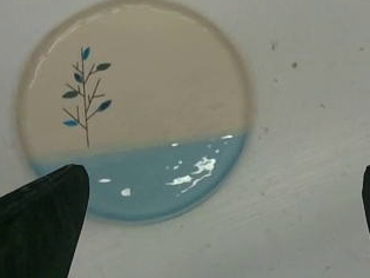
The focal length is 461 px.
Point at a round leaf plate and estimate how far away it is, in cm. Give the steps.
Pixel: (135, 109)
Opposite edges: (43, 40), (227, 174)
Apparent span = sqrt((227 - 43)^2 + (174 - 40)^2) = 228 px
Actual span: about 20.7 cm
Depth = focal length * actual span / apparent span = 461 * 20.7 / 228 = 41.9 cm
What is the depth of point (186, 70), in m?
0.424
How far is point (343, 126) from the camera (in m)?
0.426
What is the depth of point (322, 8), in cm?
45.5
